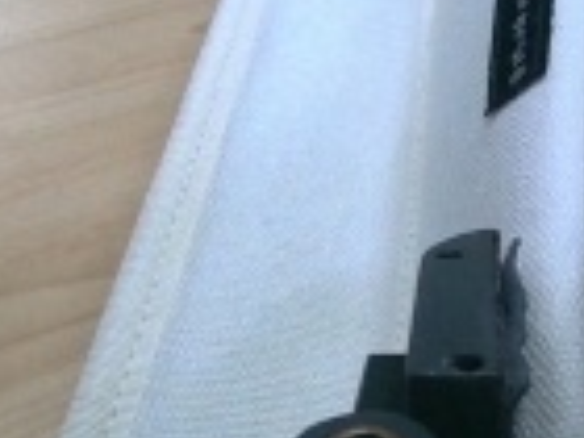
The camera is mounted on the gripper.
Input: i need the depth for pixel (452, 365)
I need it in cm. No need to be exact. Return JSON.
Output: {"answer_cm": 8}
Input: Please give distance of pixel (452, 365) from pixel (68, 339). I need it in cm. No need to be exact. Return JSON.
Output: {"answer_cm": 13}
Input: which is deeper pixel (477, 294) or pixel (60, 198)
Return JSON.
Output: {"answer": "pixel (60, 198)"}
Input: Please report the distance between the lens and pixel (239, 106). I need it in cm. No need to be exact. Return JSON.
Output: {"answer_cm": 23}
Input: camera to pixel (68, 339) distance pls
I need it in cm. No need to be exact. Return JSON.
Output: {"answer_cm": 19}
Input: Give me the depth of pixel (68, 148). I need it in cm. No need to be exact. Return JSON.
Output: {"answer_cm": 23}
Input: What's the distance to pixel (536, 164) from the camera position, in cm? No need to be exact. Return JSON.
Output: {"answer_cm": 13}
